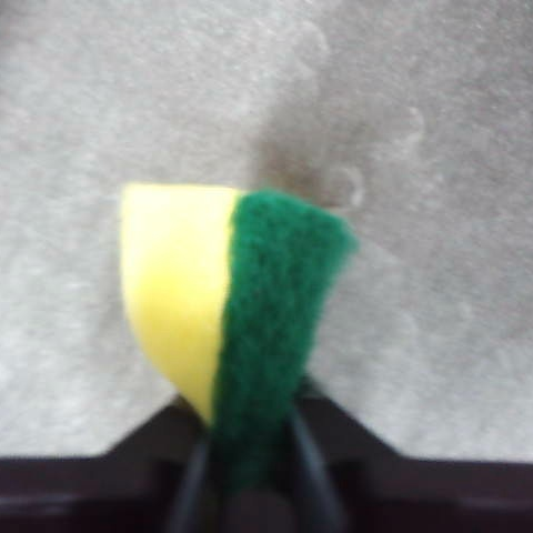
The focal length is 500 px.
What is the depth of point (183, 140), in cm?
13.8
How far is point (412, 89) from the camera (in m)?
0.136
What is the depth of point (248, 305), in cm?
9.8
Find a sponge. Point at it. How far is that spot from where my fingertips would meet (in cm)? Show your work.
Where the fingertips would meet: pixel (249, 361), depth: about 13.4 cm
Sponge: pixel (230, 269), depth: about 10.0 cm
Forward = object depth - fingertip depth = 10.0 - 13.4 = -3.4 cm
Right of the fingertips: about -0.4 cm
Down from the fingertips: about -2.5 cm
Total distance = sqrt(forward^2 + right^2 + down^2) = sqrt((-3.4)^2 + (-0.4)^2 + (-2.5)^2) = 4.2 cm
